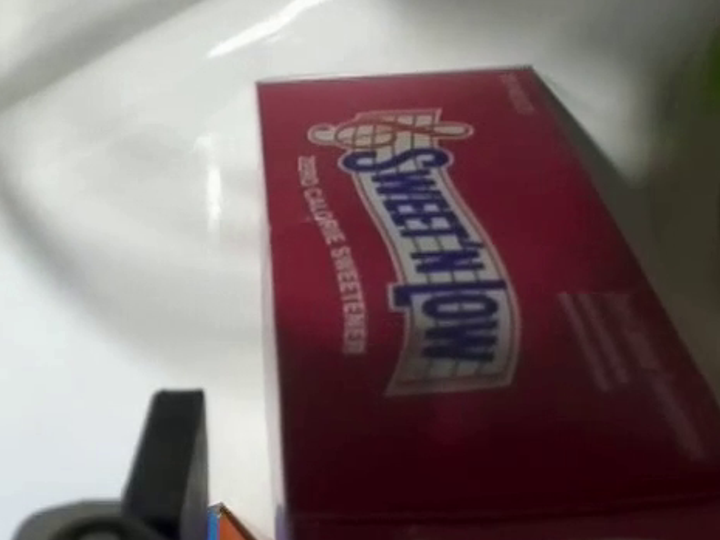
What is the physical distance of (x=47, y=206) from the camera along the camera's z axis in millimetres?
299

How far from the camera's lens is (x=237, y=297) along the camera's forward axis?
0.317 metres

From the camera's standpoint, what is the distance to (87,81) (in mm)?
285

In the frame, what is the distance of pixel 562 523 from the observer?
156mm

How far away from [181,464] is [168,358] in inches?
7.74

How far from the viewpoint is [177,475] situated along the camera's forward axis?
13.0 cm

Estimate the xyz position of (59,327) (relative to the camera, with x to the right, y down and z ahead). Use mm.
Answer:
(-85, 16, 318)

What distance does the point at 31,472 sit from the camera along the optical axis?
344 millimetres

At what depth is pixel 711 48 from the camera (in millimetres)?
282

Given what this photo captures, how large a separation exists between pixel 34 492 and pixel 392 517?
22.3 centimetres

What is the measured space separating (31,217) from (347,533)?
0.584 feet

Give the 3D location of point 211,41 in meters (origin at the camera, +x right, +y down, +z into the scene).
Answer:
(-0.037, -0.057, 0.282)

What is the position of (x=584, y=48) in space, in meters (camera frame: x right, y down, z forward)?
(0.056, -0.055, 0.287)

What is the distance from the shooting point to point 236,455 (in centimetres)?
34.6

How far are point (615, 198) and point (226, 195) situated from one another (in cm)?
10.3

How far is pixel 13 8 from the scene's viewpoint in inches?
11.26
